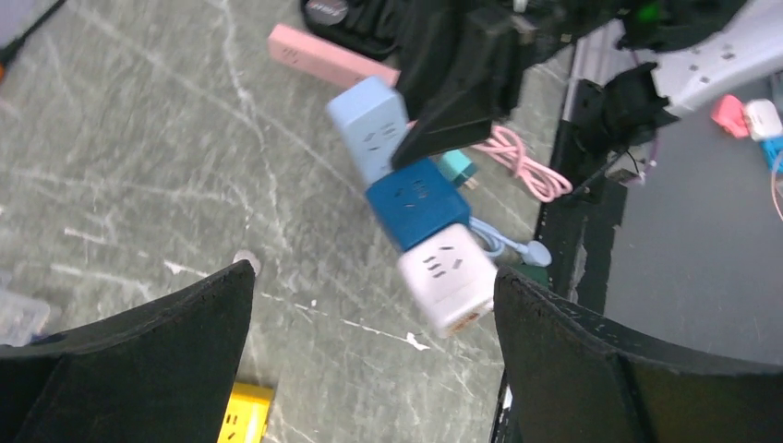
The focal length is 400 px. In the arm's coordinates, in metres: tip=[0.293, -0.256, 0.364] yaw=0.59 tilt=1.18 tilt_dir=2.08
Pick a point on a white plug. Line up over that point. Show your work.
White plug: at (447, 268)
Going straight down, the gripper lands at: (331, 317)
Error right in the picture ≈ 0.064 m
Error up in the picture ≈ 0.022 m
Picture right, in the arm's axes = (cos(yaw), sin(yaw)) = (cos(0.59), sin(0.59)) = (0.831, 0.556)
Picture up, in the arm's axes = (-sin(yaw), cos(yaw)) = (-0.556, 0.831)
Move = error right × picture right + error up × picture up = 0.064 × (0.831, 0.556) + 0.022 × (-0.556, 0.831) = (0.041, 0.054) m
Target = tip + move = (0.293, -0.256) + (0.041, 0.054) = (0.334, -0.202) m
Length of the move = √(0.041² + 0.054²) = 0.068 m
Lined up already (within 0.02 m)? 0.068 ≥ 0.02, so no
